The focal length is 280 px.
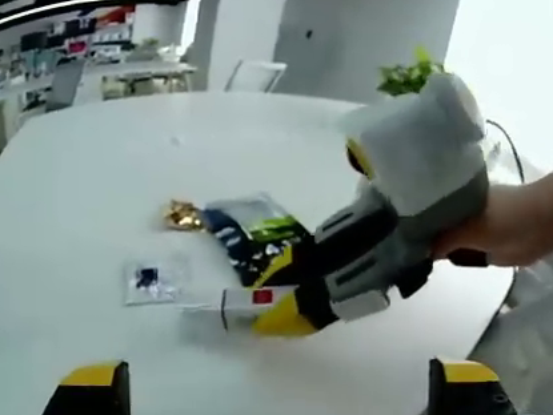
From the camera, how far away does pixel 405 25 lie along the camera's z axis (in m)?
2.036

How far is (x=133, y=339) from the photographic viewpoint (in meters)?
0.187

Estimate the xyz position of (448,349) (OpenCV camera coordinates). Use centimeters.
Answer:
(18.2, 14.1, 22.6)

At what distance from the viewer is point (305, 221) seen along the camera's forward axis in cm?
37.3

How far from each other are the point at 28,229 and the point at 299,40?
11.168 ft

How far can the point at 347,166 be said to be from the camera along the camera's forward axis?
58.2 cm

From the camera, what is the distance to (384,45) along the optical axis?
7.441ft

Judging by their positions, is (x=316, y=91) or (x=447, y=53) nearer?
(x=447, y=53)

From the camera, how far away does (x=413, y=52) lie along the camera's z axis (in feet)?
6.819

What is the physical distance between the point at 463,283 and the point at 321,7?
330.3cm

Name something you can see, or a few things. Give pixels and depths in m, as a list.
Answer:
- green plant [409, 73]: 0.928 m
- big round white table [81, 209]: 0.315 m

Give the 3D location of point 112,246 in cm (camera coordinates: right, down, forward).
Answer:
(-18.0, 3.8, 27.1)

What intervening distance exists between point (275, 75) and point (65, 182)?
1292 mm

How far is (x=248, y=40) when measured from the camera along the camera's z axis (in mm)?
2465

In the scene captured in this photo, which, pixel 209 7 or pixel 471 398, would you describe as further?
pixel 209 7

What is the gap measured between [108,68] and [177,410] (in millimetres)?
2731

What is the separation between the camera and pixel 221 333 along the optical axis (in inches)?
8.37

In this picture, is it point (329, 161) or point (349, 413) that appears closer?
point (349, 413)
